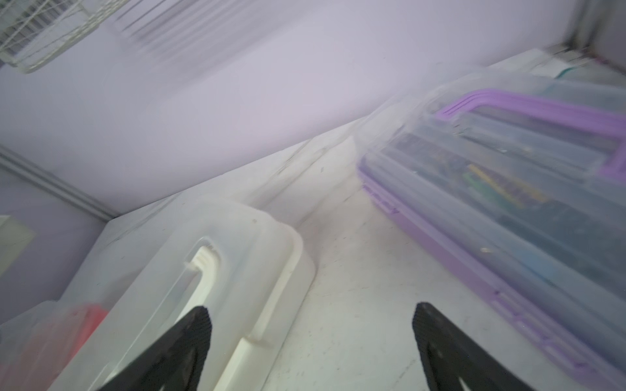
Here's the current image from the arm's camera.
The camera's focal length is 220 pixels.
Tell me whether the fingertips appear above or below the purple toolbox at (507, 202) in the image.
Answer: In the image, the fingertips are below the purple toolbox at (507, 202).
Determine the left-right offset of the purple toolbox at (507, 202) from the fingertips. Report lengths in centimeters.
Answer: From here, 13.5 centimeters right.
